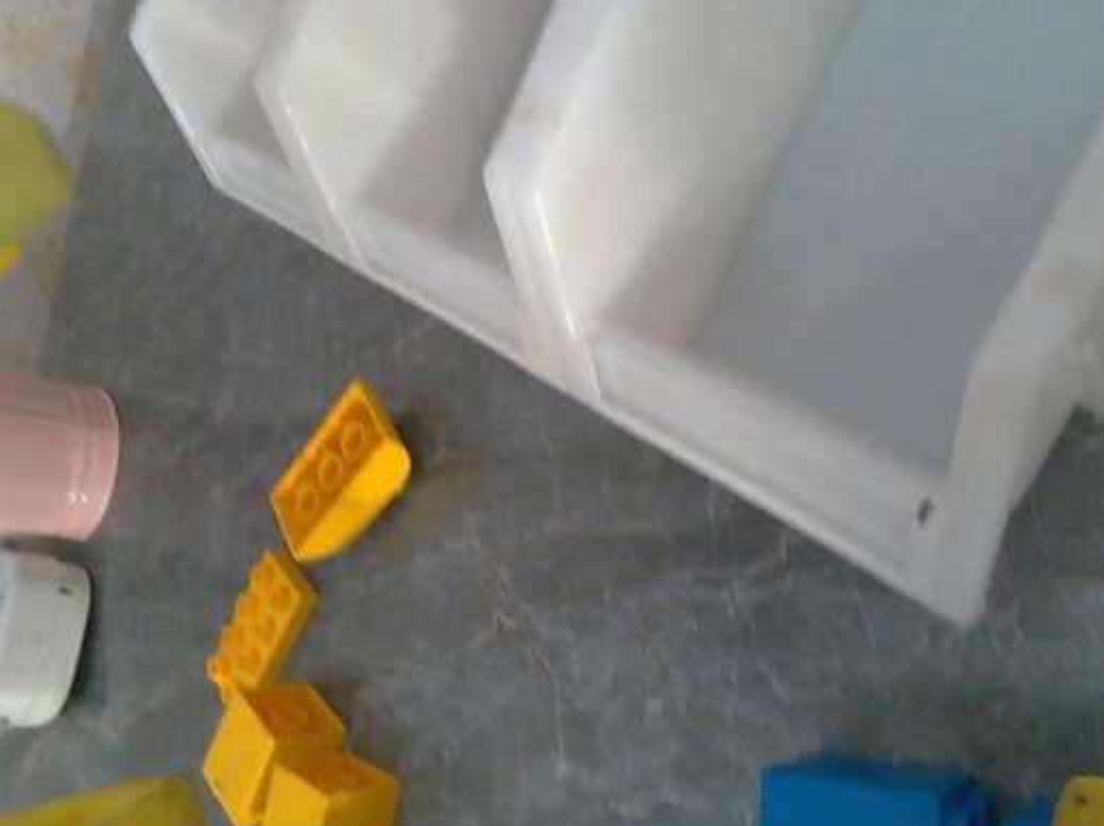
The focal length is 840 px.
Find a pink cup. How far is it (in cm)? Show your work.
Position in the image: (22, 446)
Edge pixels: (23, 377), (23, 534)
Size in pixels = 534 - 377 = 157 px
Physical size ≈ 8.2 cm
Distance from the camera = focal length * physical size / size in pixels = 840 * 8.2 / 157 = 43.9 cm
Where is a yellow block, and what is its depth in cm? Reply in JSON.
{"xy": [351, 467], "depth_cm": 30.1}
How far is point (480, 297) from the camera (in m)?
0.244
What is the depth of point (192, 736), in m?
0.380
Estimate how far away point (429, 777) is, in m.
0.289
